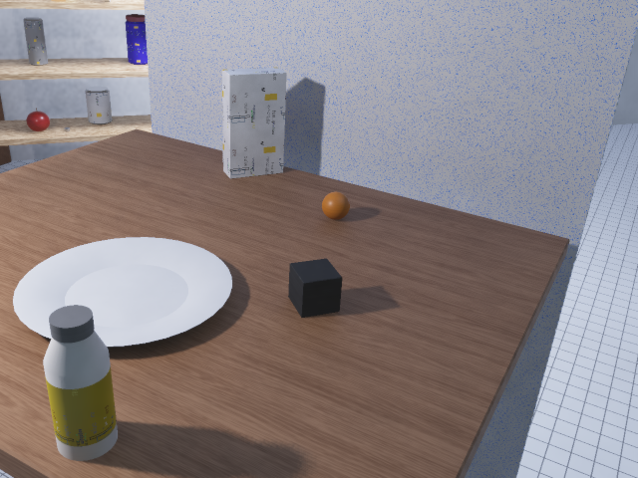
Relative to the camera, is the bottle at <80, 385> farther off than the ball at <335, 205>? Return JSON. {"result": false}
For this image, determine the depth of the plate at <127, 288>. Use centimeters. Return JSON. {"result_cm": 71.9}
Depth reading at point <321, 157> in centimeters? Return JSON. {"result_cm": 112.8}
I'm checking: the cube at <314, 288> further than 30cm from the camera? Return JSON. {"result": true}
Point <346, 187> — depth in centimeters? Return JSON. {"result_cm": 103.5}
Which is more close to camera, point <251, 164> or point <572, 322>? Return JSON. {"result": "point <251, 164>"}
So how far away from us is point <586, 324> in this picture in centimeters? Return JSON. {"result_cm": 194.1}
